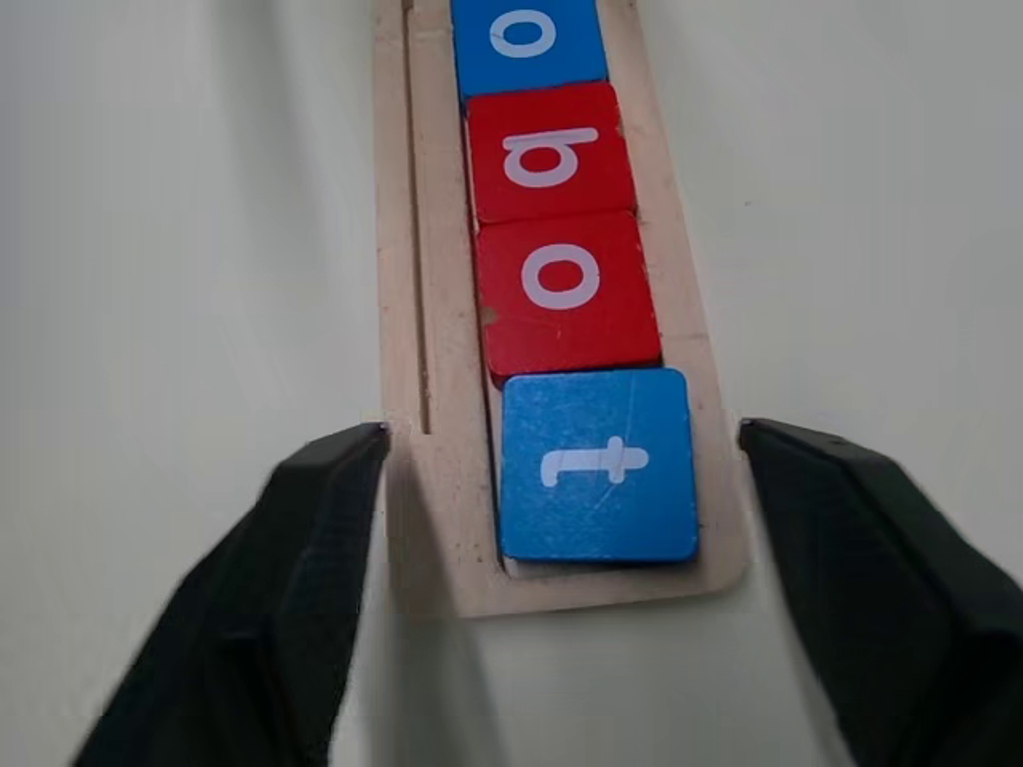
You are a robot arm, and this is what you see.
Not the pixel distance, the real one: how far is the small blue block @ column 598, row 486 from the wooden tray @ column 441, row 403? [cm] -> Roughly 3.4 centimetres
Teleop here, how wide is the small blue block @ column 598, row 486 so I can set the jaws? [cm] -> Roughly 3.1 centimetres
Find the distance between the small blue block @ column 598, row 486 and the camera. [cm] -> Roughly 10.3 centimetres
